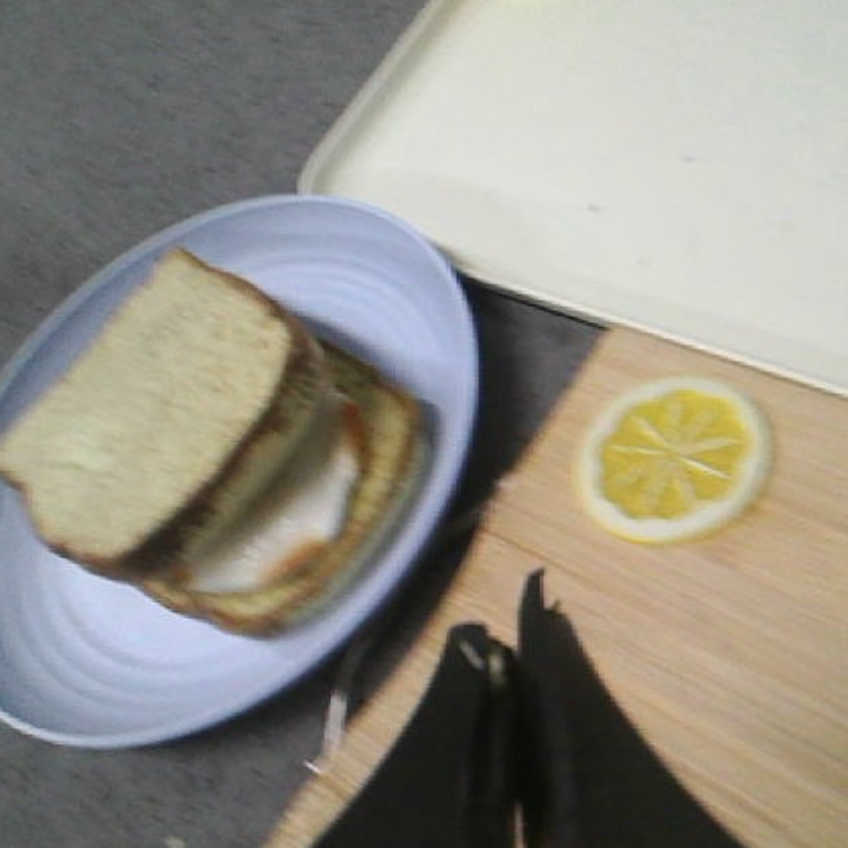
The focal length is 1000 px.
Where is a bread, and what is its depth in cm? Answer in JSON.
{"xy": [201, 400], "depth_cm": 32.3}
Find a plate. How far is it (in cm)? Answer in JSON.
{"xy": [84, 664], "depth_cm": 36.7}
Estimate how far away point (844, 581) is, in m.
0.275
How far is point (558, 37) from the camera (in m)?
0.442
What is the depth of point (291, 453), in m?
0.332
